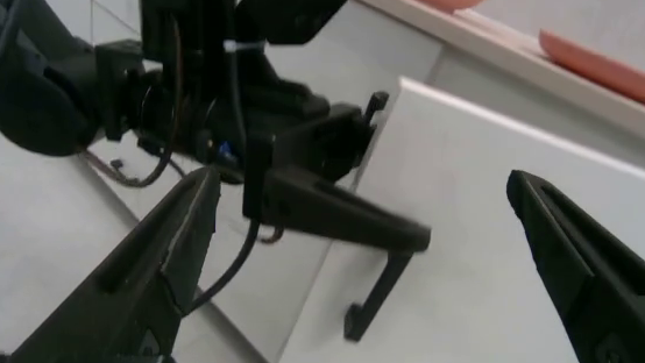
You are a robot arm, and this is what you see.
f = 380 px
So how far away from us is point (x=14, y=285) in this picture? 83.9cm
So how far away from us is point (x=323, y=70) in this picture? 50.0cm
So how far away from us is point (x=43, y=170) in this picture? 113.3cm
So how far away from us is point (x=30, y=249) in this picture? 91.9cm
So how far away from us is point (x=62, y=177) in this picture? 113.3cm
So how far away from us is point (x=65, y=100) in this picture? 22.7cm
